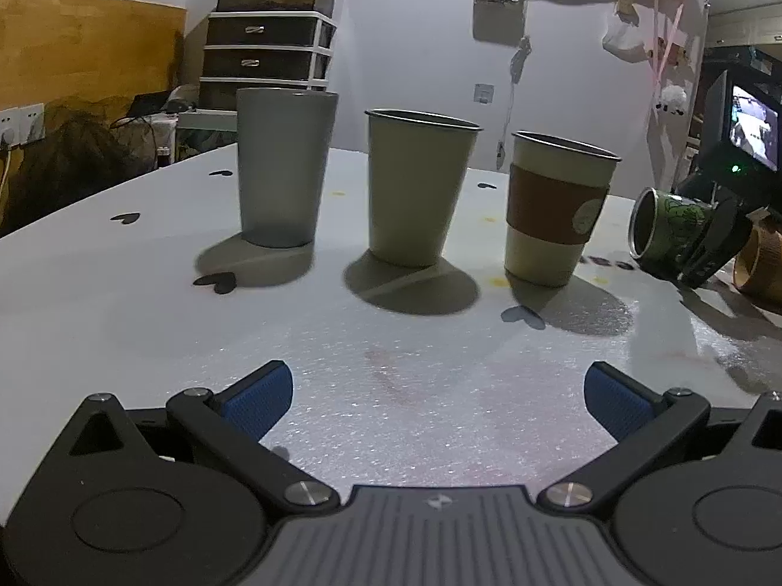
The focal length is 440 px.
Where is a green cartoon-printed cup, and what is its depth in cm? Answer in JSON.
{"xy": [664, 221], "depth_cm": 37.1}
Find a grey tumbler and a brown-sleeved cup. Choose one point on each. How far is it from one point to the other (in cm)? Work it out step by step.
Grey tumbler: at (286, 127), depth ≈ 27.7 cm
Brown-sleeved cup: at (559, 181), depth ≈ 28.1 cm
Offset across the image ≈ 18.6 cm
Depth offset = 28.1 - 27.7 = 0.4 cm
Distance = √(offset across the image² + depth offset²) = √(18.6² + 0.4²) = 18.6 cm
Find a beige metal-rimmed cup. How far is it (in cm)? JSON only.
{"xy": [417, 151], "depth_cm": 27.5}
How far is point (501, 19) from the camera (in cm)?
111.9
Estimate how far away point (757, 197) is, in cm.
24.0
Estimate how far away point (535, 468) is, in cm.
15.6
